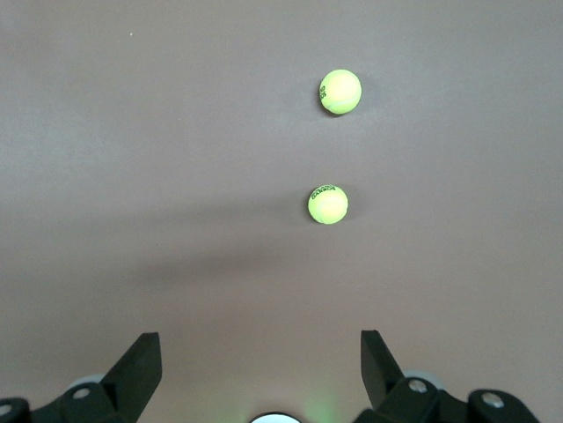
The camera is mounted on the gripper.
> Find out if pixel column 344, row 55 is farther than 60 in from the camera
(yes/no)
no
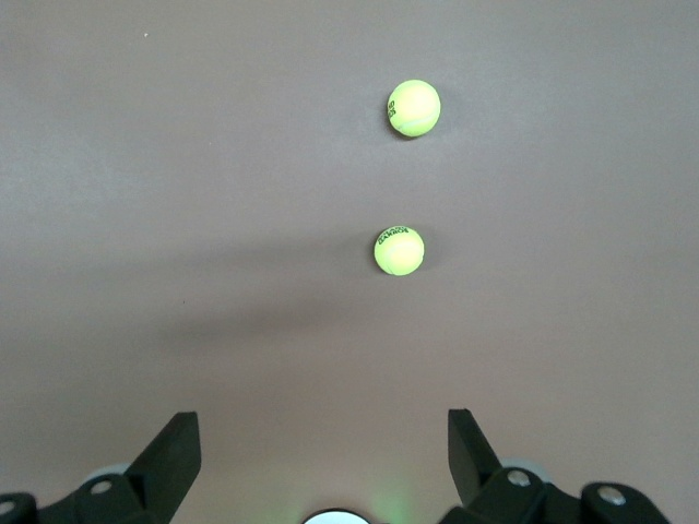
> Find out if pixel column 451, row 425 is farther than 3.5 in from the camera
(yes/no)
yes
